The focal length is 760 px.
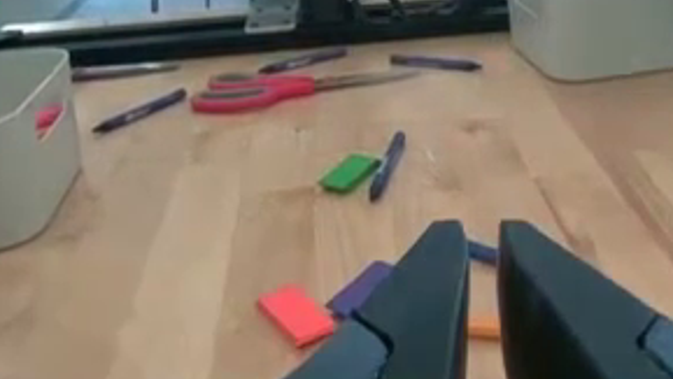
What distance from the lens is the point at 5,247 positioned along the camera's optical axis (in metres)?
0.454

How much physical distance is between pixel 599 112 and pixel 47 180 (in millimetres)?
387

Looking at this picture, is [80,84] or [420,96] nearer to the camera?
[420,96]

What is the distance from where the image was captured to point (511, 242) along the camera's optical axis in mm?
97

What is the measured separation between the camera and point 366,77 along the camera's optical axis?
2.172 feet

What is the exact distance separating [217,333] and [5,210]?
15.3cm

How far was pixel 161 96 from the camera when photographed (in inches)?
25.86

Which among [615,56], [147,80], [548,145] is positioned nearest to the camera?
[548,145]

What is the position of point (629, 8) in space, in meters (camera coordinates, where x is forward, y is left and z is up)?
(0.576, -0.236, 0.146)

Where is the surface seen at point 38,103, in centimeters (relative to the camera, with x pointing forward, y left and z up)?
(46.7, 17.7, 5.2)

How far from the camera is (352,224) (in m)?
0.455

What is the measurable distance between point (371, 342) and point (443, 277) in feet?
0.057

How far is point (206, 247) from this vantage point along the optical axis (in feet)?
1.474

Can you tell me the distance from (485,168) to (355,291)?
0.501 ft

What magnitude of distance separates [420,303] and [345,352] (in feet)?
0.041

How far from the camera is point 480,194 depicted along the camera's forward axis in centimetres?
46.9

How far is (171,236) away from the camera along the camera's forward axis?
464 mm

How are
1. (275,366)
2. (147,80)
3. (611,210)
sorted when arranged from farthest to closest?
(147,80)
(611,210)
(275,366)

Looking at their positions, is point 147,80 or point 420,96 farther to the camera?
point 147,80

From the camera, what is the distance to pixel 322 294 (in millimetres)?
398

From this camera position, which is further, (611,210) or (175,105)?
(175,105)

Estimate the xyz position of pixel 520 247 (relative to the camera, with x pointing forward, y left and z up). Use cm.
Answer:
(9.4, -2.3, -0.7)

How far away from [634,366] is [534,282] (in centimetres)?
2.1
